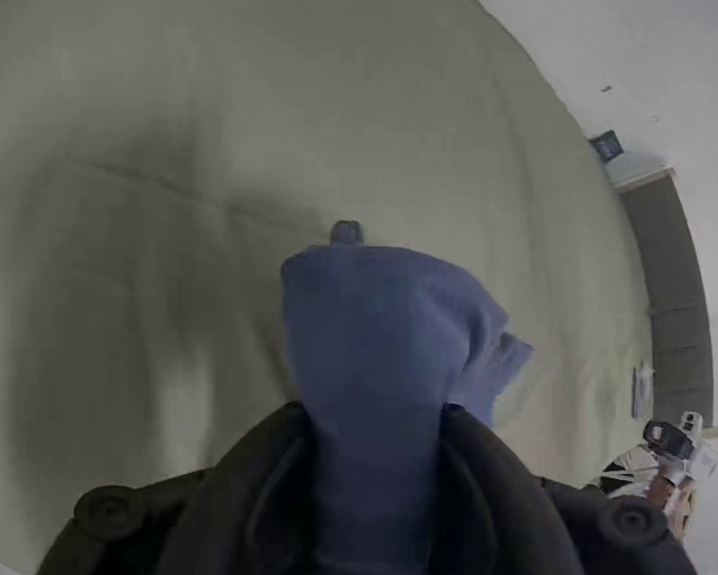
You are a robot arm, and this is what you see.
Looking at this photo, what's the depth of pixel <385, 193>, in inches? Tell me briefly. 8.8 inches or so.
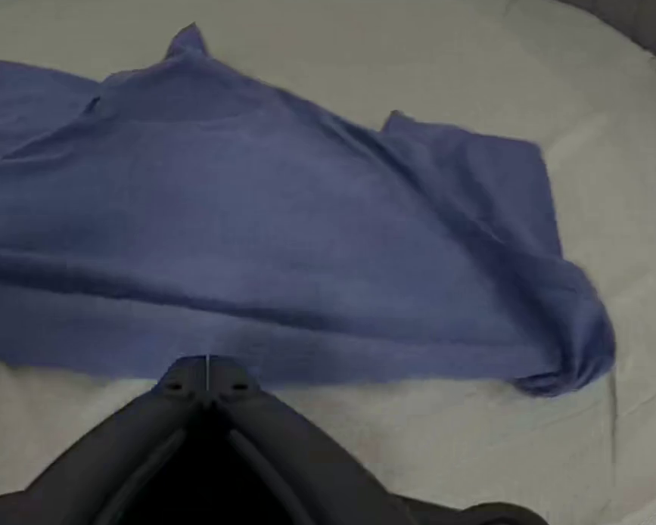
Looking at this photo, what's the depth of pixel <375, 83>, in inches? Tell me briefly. 18.0 inches or so.
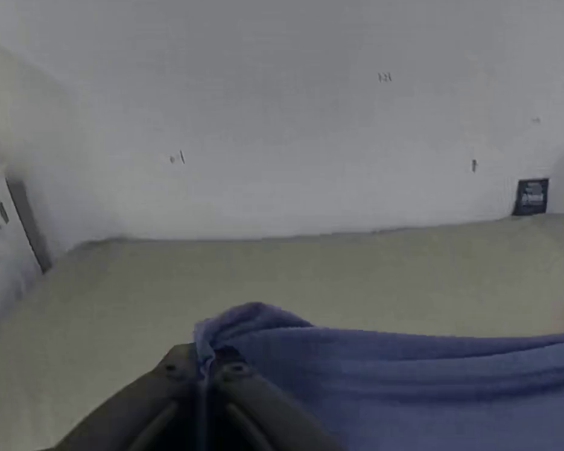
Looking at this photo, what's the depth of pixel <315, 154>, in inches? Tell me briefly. 40.2 inches or so.
